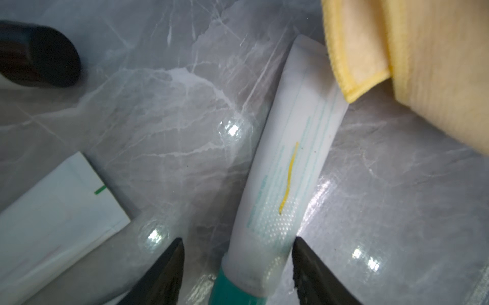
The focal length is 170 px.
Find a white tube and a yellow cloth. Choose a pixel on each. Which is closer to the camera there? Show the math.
White tube: pixel (309, 106), depth ≈ 9.5 cm
Yellow cloth: pixel (420, 41), depth ≈ 7.2 cm
Comparison: 7.2 < 9.5
Closer to the camera: yellow cloth
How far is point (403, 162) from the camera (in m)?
0.12
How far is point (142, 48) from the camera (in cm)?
10.8
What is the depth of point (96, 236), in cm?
9.2
